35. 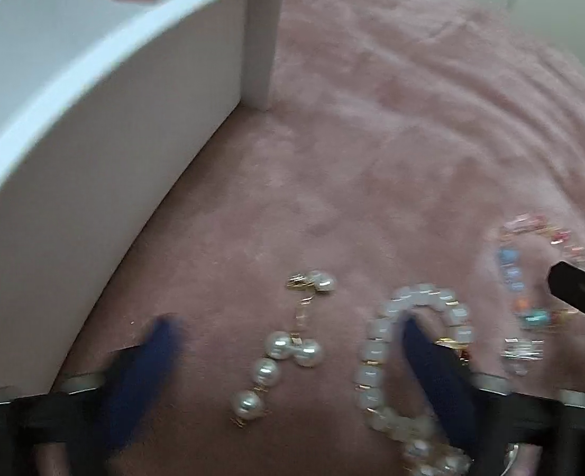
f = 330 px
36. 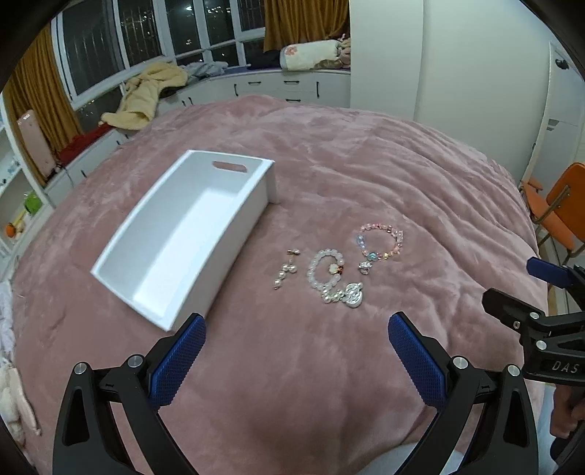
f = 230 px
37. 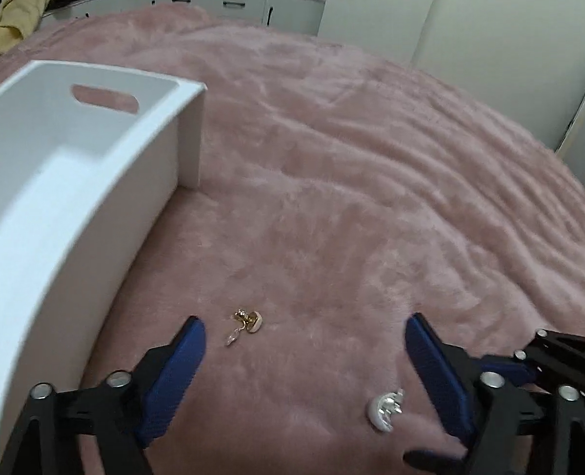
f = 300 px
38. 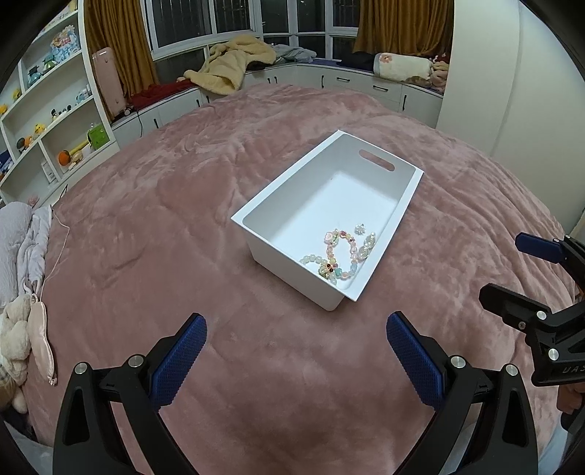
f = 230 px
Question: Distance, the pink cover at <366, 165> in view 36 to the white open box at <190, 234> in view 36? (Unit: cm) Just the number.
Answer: 40.3

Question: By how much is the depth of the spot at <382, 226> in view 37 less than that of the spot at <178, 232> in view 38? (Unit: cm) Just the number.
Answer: 13.7

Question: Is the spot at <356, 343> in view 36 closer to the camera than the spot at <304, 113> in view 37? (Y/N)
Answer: Y

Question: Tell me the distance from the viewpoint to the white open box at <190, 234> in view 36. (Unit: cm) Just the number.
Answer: 38.9

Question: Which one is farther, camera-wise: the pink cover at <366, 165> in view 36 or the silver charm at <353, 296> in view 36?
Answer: pink cover

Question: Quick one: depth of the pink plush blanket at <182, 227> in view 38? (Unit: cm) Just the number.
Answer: 39.0

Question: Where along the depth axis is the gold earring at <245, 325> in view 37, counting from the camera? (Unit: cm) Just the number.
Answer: 18.0

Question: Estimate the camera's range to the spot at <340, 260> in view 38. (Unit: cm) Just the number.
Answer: 36.4

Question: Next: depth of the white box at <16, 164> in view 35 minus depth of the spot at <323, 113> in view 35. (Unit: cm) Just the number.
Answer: -14.2

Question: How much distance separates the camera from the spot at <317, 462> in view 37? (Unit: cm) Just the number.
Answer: 13.2

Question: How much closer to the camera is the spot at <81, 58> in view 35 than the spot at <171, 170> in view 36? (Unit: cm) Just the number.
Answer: 27.8

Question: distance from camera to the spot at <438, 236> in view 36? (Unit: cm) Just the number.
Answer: 33.8

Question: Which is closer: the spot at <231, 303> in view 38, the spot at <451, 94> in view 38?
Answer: spot at <231, 303> in view 38

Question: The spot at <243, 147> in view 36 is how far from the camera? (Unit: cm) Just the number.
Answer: 54.4

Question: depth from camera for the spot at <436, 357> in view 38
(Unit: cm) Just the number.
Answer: 6.6

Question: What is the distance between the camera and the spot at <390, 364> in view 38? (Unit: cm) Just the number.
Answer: 26.0

